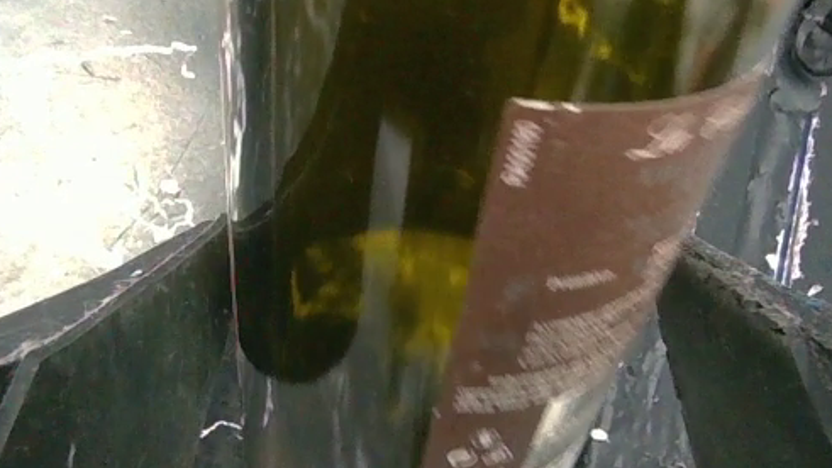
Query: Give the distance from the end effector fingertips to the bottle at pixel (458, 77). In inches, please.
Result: Around 3.1 in to the bottle at pixel (458, 77).
